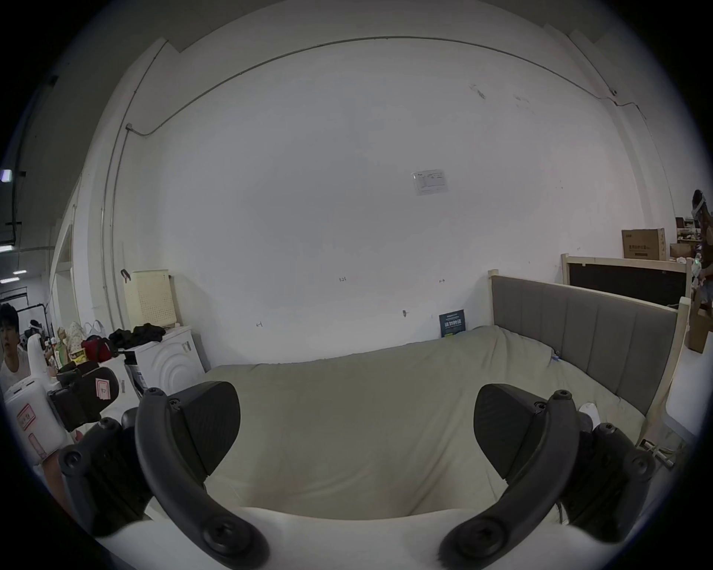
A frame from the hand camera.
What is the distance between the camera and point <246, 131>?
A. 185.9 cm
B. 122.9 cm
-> B
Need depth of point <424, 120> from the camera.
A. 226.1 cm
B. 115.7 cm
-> B
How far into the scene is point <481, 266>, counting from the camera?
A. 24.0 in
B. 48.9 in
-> B
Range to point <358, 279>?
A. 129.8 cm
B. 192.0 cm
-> A
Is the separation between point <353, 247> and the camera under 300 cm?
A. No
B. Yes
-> B
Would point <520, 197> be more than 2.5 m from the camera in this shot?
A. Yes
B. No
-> B
